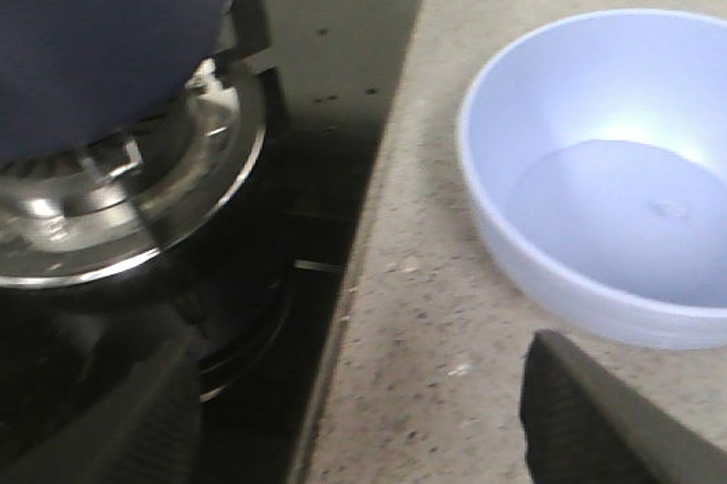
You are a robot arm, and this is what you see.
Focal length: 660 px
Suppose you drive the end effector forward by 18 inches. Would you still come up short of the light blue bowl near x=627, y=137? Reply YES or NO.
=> NO
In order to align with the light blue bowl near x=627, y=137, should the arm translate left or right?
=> right
